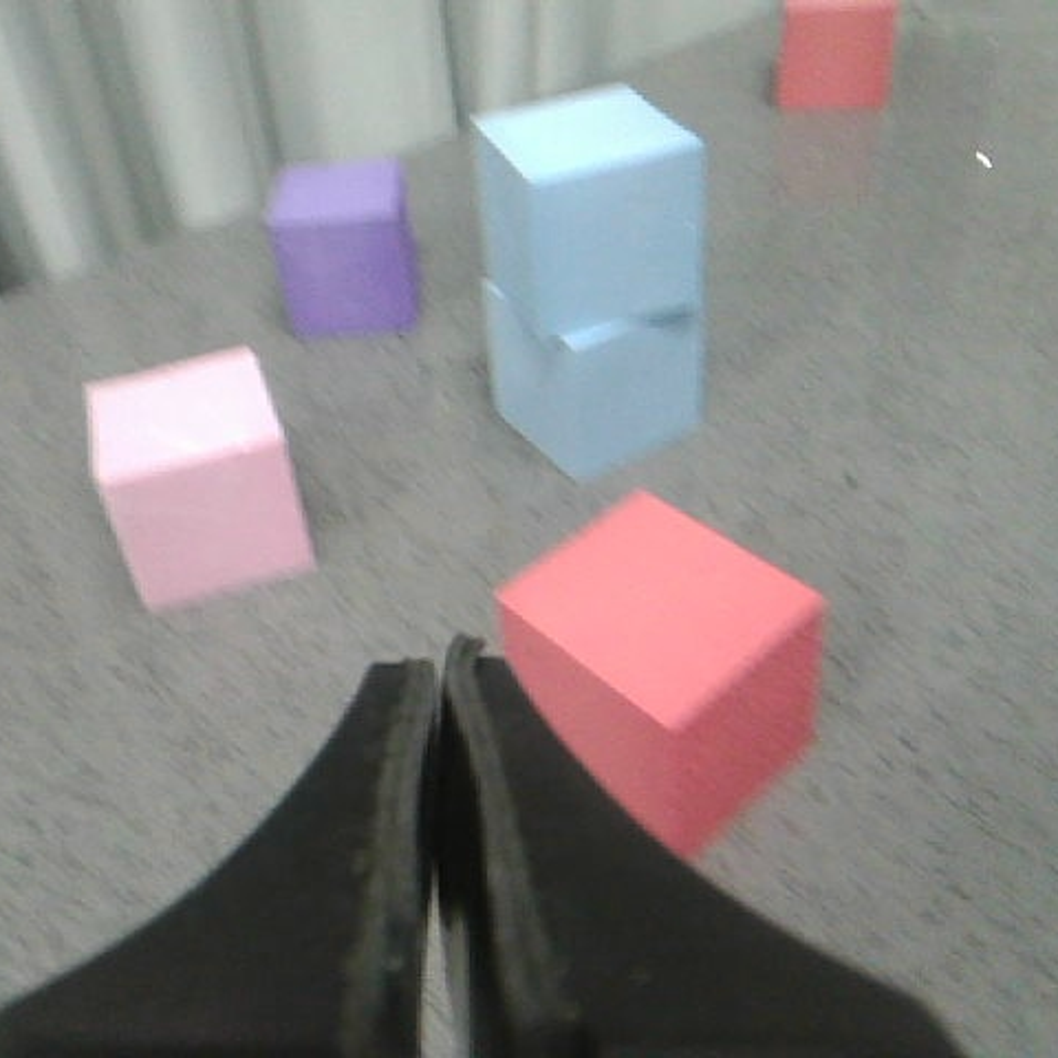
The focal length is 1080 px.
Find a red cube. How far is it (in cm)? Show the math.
Pixel: (838, 42)
Endpoints: (781, 55), (891, 55)
Size in pixels = 891 − 781 = 110 px
True size ≈ 6.2 cm
Distance from the camera = focal length × true size / size in pixels = 1080 × 6.2 / 110 = 60.9 cm
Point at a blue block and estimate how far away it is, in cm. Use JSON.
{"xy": [589, 177], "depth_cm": 35.0}
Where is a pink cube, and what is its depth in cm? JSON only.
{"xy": [192, 468], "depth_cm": 35.7}
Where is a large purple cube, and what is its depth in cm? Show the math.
Pixel: (338, 219)
Endpoints: (332, 164), (351, 333)
Size in pixels = √((351 − 332)² + (333 − 164)²) = 170 px
True size ≈ 8.3 cm
Distance from the camera = focal length × true size / size in pixels = 1080 × 8.3 / 170 = 52.7 cm
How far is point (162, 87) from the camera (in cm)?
59.9
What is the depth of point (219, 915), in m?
0.069
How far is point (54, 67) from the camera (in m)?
0.586
